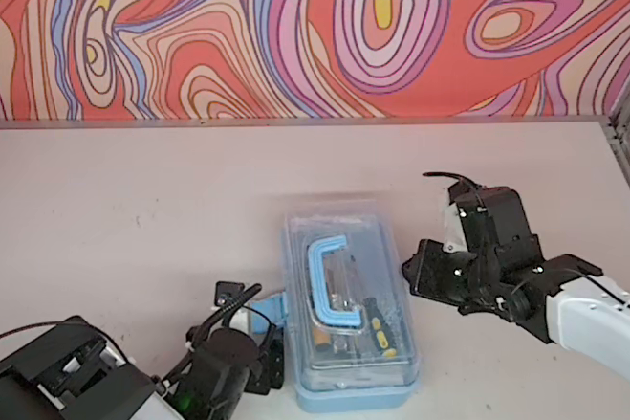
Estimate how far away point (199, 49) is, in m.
1.167
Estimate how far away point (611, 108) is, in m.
1.277
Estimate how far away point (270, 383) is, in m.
0.871
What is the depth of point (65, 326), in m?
0.564
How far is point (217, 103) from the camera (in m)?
1.256
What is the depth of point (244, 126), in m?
1.269
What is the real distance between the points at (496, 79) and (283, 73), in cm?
37.4
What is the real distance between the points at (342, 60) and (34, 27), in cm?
50.9
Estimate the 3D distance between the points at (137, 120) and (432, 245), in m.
0.653
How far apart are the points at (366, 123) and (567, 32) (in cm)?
36.3
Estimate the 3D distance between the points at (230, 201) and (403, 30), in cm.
39.9
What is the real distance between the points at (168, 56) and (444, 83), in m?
0.483
